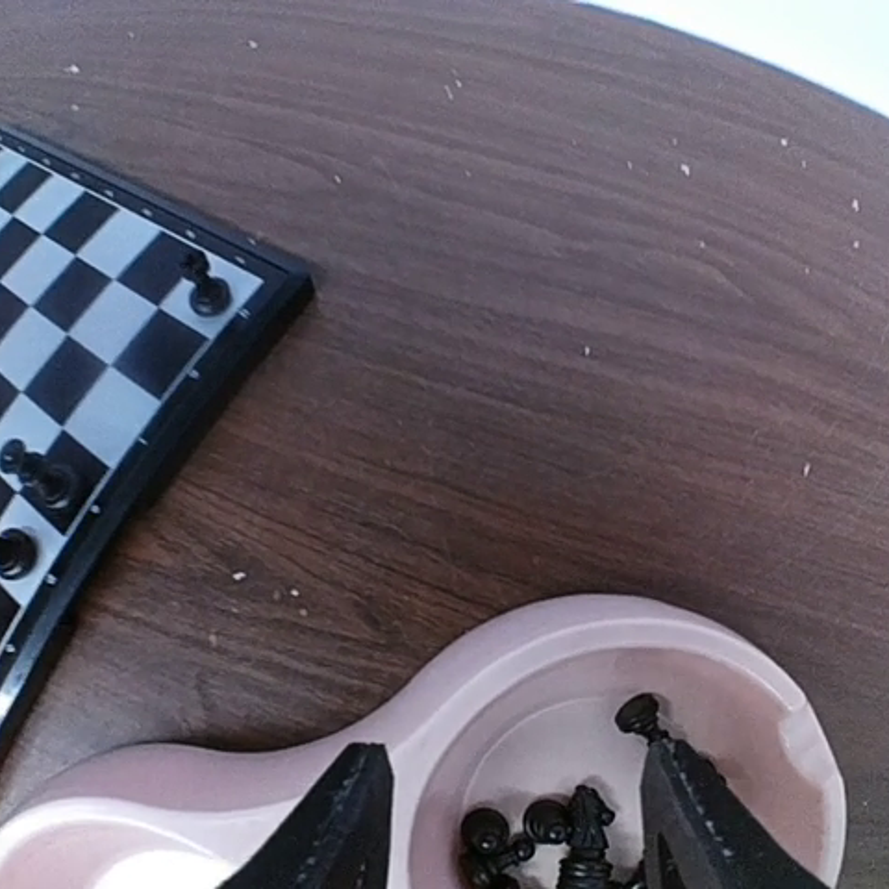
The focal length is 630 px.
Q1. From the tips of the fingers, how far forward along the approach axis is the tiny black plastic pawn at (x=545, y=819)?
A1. About 0.052 m

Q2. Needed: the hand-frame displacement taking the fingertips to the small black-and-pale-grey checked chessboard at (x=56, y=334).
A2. Left: 0.194 m; up: 0.041 m; forward: 0.154 m

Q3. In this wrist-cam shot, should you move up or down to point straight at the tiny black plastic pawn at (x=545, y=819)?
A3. Down

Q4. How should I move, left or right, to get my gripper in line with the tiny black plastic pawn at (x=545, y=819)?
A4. Right

